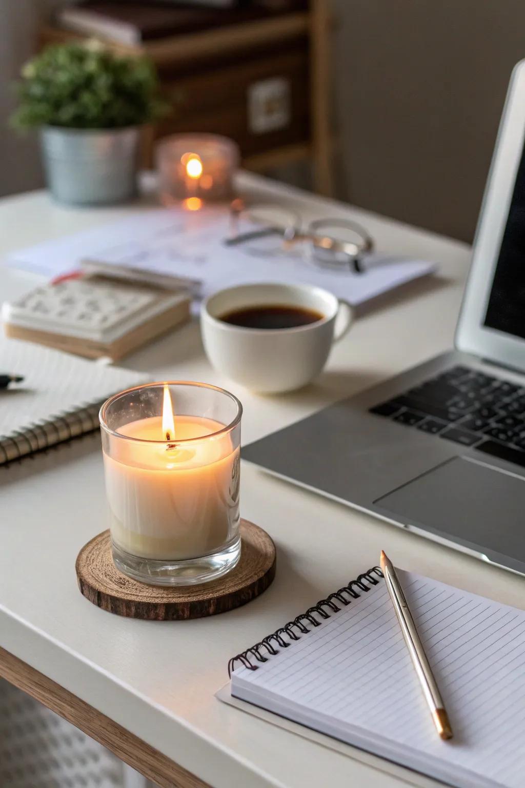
> Determine whether the clear glass candle holder located at <173, 480> is located at a distance greater than 100 cm from the camera. Write 1 for yes and 0 for no.
0
> Find the real distance, not the image one, between the eyeglasses located at <295, 240> and the clear glass candle holder located at <173, 480>.
54.6 cm.
> Tell me the distance between the camera and the white ceramic coffee cup.
98.5 cm.
